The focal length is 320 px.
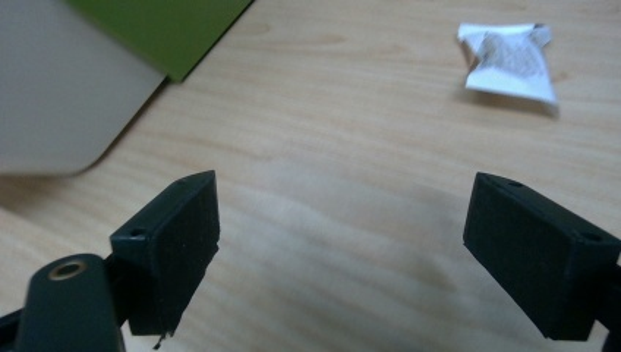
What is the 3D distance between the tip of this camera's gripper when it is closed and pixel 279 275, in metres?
0.037

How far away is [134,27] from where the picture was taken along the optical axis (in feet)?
0.479

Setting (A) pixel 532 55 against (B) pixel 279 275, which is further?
(A) pixel 532 55

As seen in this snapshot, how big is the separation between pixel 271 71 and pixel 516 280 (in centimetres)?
15.3

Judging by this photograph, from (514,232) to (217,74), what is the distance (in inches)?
6.57

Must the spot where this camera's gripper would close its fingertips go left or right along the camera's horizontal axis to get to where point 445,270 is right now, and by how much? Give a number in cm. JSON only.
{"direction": "right", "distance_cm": 4.0}

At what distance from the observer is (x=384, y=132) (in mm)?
150

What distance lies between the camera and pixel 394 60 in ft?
0.580

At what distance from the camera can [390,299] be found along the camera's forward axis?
0.110 meters

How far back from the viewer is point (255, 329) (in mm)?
108

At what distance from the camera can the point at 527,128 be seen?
0.143 m

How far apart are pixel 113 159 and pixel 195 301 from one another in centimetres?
8.7

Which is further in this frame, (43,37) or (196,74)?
(196,74)

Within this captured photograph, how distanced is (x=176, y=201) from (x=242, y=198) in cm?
6.2

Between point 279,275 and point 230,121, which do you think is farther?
point 230,121

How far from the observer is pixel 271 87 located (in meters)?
0.174

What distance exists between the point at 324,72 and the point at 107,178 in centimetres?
12.2

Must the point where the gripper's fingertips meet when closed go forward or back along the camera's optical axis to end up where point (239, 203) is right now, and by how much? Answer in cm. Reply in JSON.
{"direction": "forward", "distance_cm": 2.4}

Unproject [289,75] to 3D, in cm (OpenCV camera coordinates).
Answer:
(-1.2, -5.6, 17.8)

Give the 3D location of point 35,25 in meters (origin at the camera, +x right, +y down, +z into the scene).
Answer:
(-0.099, -0.054, 0.114)

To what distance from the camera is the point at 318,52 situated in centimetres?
18.7

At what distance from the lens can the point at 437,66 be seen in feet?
0.562

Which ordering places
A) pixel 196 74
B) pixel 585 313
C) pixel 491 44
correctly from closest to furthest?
pixel 585 313 → pixel 491 44 → pixel 196 74

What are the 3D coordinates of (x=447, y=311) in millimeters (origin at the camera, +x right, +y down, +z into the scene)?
(46, 45, 106)

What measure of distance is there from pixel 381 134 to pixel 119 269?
118 millimetres

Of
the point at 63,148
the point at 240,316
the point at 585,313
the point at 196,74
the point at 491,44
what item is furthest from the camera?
the point at 196,74

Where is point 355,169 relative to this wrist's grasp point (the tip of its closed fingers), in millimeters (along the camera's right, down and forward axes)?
(11, -9, 27)
